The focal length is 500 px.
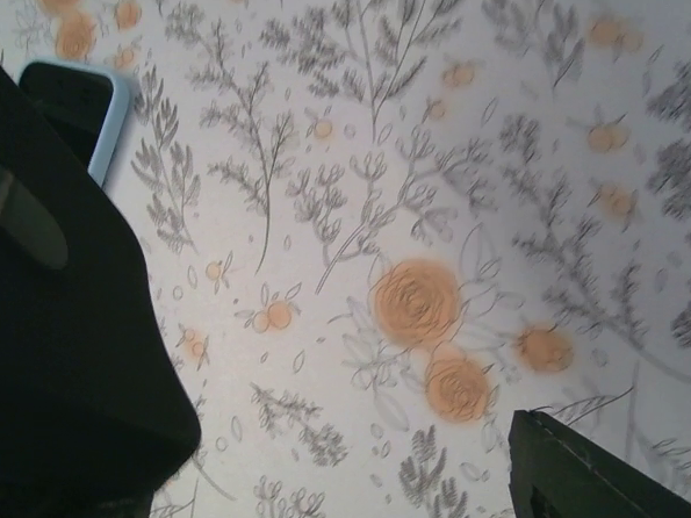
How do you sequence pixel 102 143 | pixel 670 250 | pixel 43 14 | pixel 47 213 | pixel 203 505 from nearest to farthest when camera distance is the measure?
1. pixel 47 213
2. pixel 670 250
3. pixel 203 505
4. pixel 102 143
5. pixel 43 14

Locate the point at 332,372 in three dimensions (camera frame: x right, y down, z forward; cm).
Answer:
(-0.6, 5.2, 23.0)

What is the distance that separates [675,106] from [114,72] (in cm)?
27.6

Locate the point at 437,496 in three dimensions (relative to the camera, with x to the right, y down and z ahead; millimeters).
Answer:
(39, 101, 212)

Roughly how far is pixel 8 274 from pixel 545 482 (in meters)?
0.092

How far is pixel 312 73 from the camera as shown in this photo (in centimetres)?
25.1

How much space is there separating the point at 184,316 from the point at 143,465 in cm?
18.4

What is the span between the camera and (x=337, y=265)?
0.235m

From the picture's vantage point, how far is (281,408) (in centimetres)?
23.3

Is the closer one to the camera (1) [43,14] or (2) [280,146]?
(2) [280,146]

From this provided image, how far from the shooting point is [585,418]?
20.2 centimetres

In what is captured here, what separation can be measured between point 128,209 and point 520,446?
0.238m

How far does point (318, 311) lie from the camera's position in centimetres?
23.5

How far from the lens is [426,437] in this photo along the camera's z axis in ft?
0.708

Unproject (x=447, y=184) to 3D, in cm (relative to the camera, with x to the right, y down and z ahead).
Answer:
(4.6, -3.4, 22.8)

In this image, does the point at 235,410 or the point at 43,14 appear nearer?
the point at 235,410

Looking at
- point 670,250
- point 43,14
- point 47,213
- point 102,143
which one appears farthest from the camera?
point 43,14

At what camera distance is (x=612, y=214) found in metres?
0.210

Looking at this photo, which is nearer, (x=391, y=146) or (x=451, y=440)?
(x=451, y=440)

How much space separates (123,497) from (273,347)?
0.155 m

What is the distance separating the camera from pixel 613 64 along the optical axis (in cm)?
21.7

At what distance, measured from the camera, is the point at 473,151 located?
0.227 meters

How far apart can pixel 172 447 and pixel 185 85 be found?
23.7 cm
